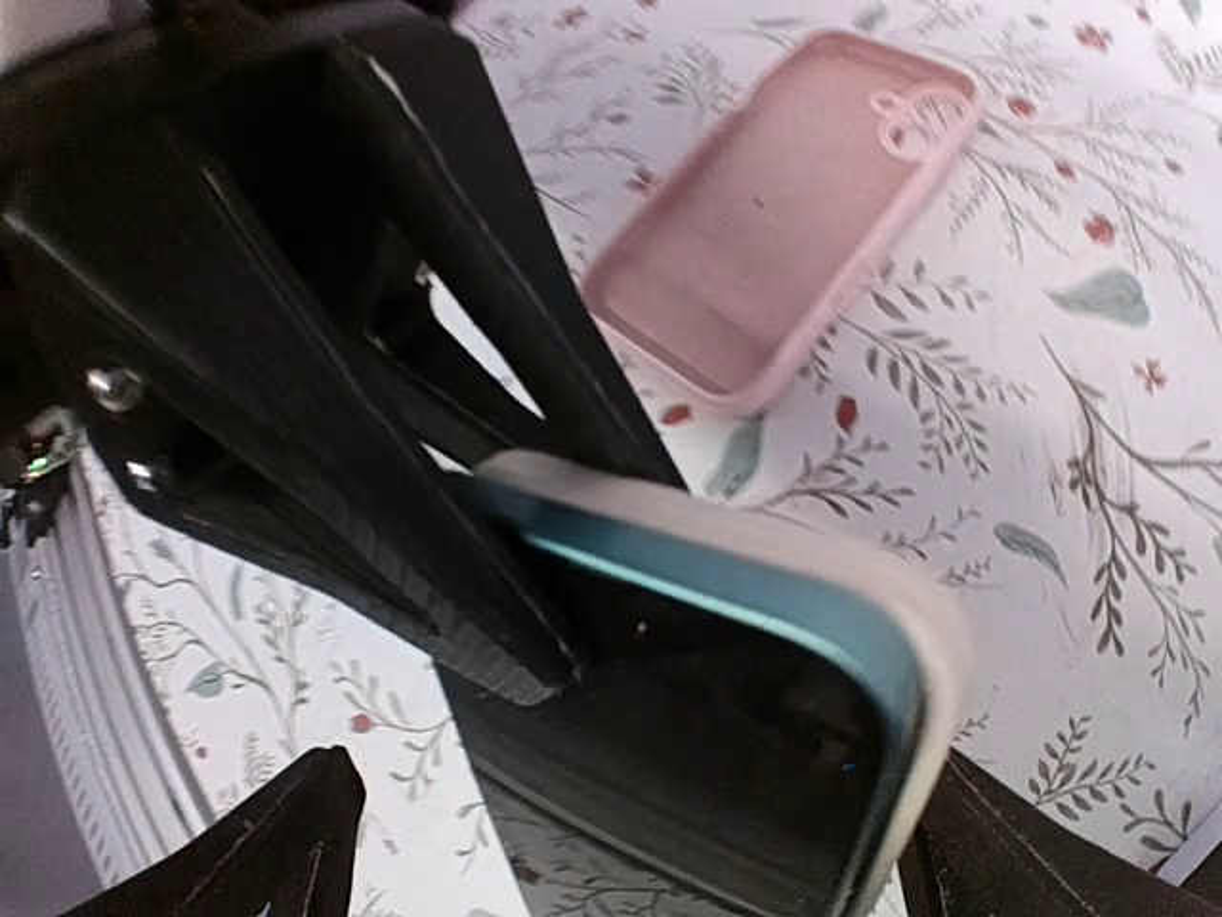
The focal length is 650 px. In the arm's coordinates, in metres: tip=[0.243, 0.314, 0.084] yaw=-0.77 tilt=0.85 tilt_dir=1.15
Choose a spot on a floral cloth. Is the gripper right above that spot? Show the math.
Floral cloth: pixel (1003, 419)
Spot straight below the gripper: (725, 741)
Error right in the picture ≈ 0.084 m
Error up in the picture ≈ 0.076 m
Picture right, in the arm's axes = (cos(yaw), sin(yaw)) = (cos(-0.77), sin(-0.77)) = (0.718, -0.696)
Picture up, in the arm's axes = (-sin(yaw), cos(yaw)) = (0.696, 0.718)
Move = error right × picture right + error up × picture up = 0.084 × (0.718, -0.696) + 0.076 × (0.696, 0.718) = (0.113, -0.004) m
New position = tip + move = (0.243, 0.314) + (0.113, -0.004) = (0.356, 0.310) m
Distance to move = √(0.113² + (-0.004)²) = 0.113 m
Lined up (within 0.02 m)? 0.113 ≥ 0.02, so no
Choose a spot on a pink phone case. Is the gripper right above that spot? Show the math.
Pink phone case: pixel (753, 247)
Spot straight below the gripper: (725, 741)
Error right in the picture ≈ 0.022 m
Error up in the picture ≈ 0.141 m
Picture right, in the arm's axes = (cos(yaw), sin(yaw)) = (cos(-0.77), sin(-0.77)) = (0.718, -0.696)
Picture up, in the arm's axes = (-sin(yaw), cos(yaw)) = (0.696, 0.718)
Move = error right × picture right + error up × picture up = 0.022 × (0.718, -0.696) + 0.141 × (0.696, 0.718) = (0.114, 0.086) m
New position = tip + move = (0.243, 0.314) + (0.114, 0.086) = (0.357, 0.400) m
Distance to move = √(0.114² + 0.086²) = 0.143 m
Lined up (within 0.02 m)? 0.143 ≥ 0.02, so no
